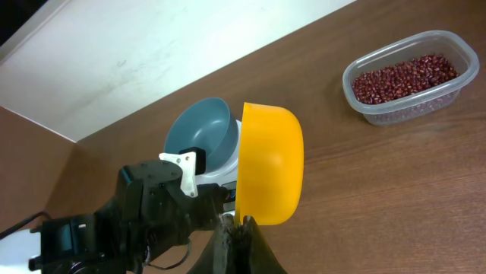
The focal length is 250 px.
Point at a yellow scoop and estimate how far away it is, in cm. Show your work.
Position in the image: (270, 164)
Endpoints: (238, 162), (303, 167)
Size in pixels = √((303 - 238)² + (167 - 162)²) = 65 px
True size ≈ 2.8 cm
Distance from the camera = focal length · true size / size in pixels = 250 · 2.8 / 65 = 10.8 cm
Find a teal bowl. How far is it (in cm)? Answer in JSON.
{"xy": [202, 133], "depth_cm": 57.2}
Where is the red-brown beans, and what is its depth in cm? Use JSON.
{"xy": [407, 80], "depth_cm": 38.0}
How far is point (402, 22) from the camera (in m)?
0.505
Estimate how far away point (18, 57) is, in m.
0.750
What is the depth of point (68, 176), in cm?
93.6
